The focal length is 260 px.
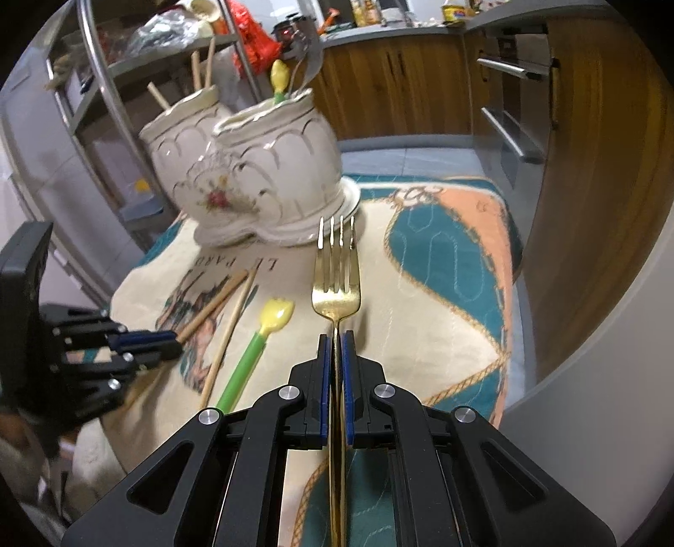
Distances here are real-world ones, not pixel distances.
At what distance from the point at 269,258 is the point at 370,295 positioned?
10.2cm

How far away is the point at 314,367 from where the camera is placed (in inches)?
3.70

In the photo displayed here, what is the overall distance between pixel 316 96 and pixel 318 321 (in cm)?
163.8

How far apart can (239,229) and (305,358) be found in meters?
0.138

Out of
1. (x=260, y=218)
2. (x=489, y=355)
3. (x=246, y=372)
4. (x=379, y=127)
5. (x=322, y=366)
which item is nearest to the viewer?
(x=322, y=366)

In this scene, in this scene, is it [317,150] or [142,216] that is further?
[142,216]

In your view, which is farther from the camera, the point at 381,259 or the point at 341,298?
the point at 381,259

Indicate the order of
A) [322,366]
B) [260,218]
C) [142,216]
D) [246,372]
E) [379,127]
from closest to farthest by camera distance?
[322,366] → [246,372] → [260,218] → [142,216] → [379,127]

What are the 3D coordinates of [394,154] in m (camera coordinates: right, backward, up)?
(0.343, -1.432, 0.753)

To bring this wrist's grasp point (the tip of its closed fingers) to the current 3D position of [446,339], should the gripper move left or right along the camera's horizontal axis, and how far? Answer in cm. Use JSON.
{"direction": "right", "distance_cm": 6.0}

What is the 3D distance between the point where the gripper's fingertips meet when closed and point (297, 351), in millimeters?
38

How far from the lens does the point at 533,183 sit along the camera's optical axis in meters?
0.475

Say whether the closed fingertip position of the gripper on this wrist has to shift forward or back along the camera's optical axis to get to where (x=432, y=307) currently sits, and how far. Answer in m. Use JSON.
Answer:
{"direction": "forward", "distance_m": 0.020}

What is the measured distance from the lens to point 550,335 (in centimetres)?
39.1

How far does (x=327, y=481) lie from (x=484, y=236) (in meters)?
0.192

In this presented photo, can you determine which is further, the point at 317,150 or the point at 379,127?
the point at 379,127

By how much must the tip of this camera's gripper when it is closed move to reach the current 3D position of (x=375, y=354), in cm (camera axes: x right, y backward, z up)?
(2.0, -1.1, -0.6)

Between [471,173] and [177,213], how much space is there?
128.6cm

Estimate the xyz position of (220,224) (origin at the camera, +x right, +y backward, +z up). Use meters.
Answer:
(-0.109, -0.221, 0.050)

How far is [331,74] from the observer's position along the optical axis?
118.5cm

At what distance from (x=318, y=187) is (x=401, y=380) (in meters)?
0.136

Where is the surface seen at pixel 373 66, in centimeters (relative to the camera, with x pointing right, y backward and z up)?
(19.8, -108.8, 118.6)

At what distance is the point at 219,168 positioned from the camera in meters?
0.169

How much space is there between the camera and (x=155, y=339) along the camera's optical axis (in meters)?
0.159

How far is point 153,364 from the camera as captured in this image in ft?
0.486

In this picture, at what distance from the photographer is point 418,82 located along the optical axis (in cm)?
109.3

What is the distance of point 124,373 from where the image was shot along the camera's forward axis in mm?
121
